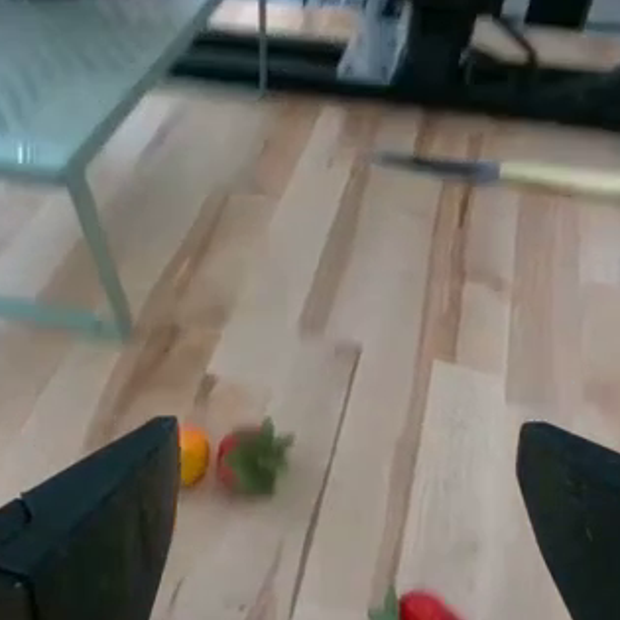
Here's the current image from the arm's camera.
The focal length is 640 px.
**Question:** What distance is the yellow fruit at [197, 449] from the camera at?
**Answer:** 12.8 inches

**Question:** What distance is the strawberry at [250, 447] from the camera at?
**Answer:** 12.4 inches

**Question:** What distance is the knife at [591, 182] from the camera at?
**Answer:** 18.9 inches

